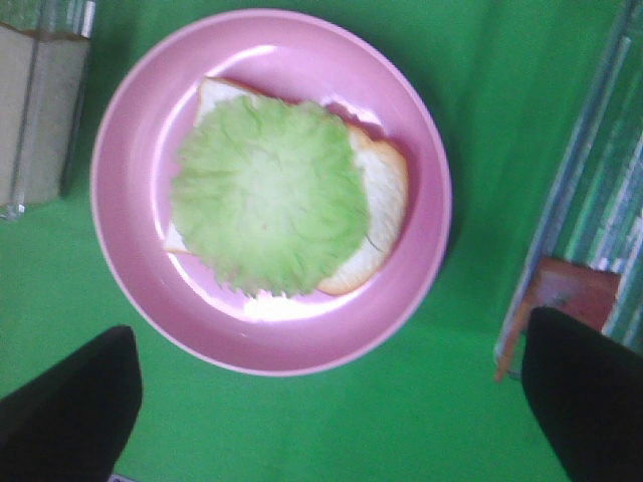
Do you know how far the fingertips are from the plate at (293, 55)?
20.3 cm
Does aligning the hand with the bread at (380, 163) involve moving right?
yes
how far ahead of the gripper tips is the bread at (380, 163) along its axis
15.5 cm
